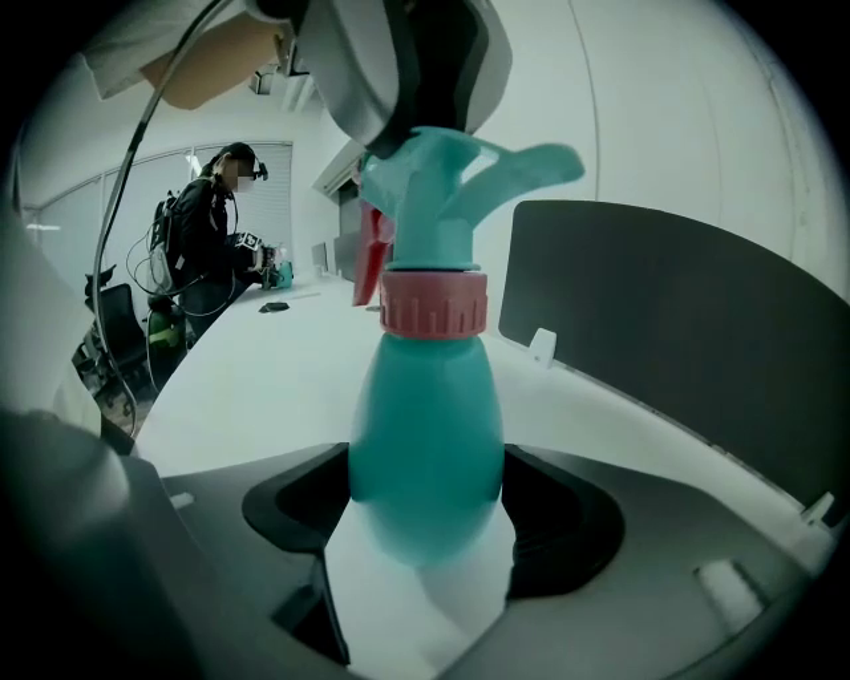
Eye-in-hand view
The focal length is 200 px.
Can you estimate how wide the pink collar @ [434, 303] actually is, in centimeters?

2.2 centimeters

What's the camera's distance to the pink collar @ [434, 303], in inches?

2.5 inches

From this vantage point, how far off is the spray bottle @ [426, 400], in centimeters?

6.8 centimeters

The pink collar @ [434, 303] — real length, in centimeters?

3.8 centimeters

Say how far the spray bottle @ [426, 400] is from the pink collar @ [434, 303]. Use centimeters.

3.3 centimeters

